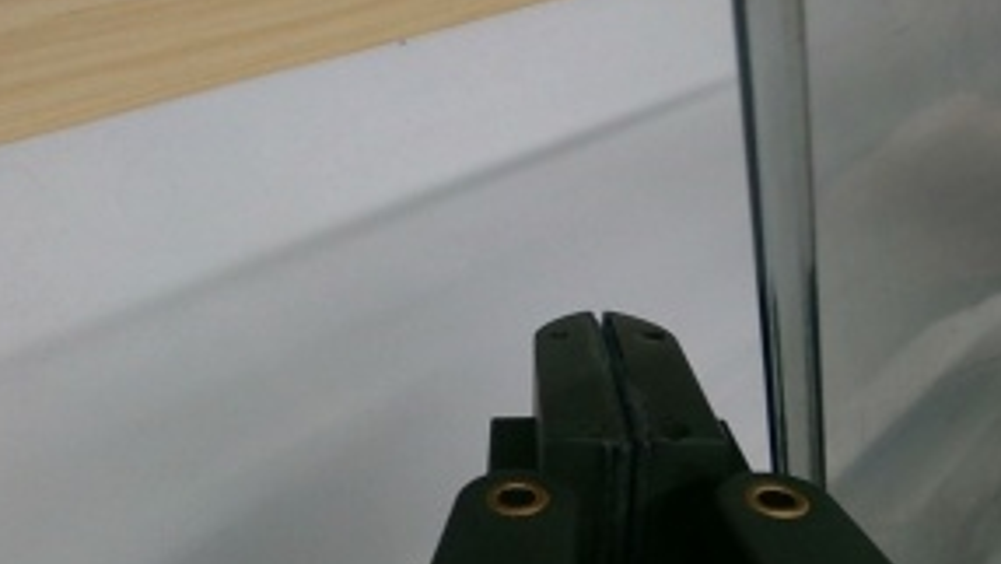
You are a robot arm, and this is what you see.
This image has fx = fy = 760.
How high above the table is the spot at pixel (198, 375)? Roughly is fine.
about 0 centimetres
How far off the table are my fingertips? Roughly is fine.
about 6 centimetres
